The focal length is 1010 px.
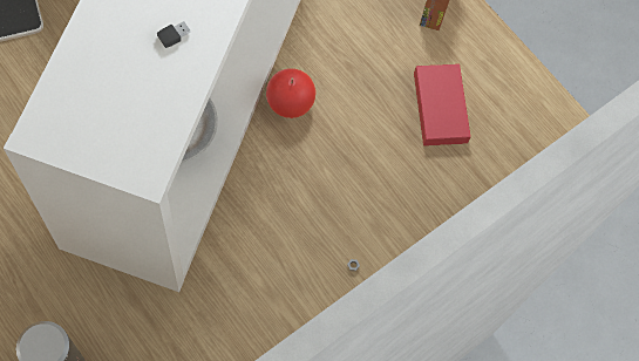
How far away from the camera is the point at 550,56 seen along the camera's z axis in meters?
2.37

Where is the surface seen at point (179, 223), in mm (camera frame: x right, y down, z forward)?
(-166, 51, 1202)

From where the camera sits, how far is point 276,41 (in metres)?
1.30

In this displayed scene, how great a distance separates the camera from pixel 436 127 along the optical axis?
1266mm

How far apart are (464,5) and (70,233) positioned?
605mm

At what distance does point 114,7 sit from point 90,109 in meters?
0.11

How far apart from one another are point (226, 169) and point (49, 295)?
256 mm

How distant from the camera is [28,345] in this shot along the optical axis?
1018mm

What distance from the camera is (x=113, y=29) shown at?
975 millimetres

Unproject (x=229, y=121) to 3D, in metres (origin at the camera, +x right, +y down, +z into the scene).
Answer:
(-0.112, -0.073, 1.256)

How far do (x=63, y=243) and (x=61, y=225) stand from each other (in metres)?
0.07

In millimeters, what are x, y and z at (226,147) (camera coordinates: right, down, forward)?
(-114, -41, 1242)

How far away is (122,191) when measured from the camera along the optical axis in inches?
36.11

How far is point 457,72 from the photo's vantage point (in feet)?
4.26

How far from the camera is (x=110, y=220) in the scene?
1.01 m

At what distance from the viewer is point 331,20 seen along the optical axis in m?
1.34
